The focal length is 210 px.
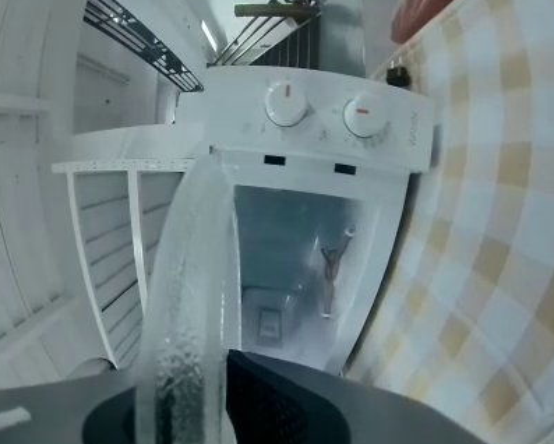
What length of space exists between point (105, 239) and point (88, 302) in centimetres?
131.9

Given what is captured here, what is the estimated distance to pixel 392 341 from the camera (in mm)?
235

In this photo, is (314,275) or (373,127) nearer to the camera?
(373,127)

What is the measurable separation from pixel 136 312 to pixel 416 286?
193.2cm

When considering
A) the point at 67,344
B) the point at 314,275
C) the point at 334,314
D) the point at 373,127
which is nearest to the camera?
the point at 373,127

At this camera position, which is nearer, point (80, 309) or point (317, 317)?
point (317, 317)

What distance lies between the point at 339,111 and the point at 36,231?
2394 mm

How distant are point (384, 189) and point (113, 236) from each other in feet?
4.934

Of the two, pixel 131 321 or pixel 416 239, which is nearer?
pixel 416 239

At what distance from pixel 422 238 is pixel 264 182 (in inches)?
7.57

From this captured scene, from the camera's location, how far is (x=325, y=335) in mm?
341

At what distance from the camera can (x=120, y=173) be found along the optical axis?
45.86 inches

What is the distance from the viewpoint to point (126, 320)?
4.195 feet

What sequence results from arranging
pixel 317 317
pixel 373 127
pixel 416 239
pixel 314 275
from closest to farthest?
pixel 373 127, pixel 416 239, pixel 317 317, pixel 314 275

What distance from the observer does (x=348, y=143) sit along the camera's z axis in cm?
20.2

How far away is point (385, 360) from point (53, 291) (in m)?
2.639

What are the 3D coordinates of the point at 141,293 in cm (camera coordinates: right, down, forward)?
(-69.9, 37.1, 90.8)

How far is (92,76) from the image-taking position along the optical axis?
2.384m

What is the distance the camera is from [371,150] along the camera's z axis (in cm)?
20.4

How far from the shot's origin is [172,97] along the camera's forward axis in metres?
4.949

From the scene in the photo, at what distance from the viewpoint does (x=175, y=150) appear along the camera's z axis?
3.675ft

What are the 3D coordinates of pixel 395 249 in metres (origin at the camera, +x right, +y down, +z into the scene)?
(0.163, 0.033, 0.280)

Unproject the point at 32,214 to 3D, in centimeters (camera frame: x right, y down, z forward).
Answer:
(-211.0, -15.4, 110.0)
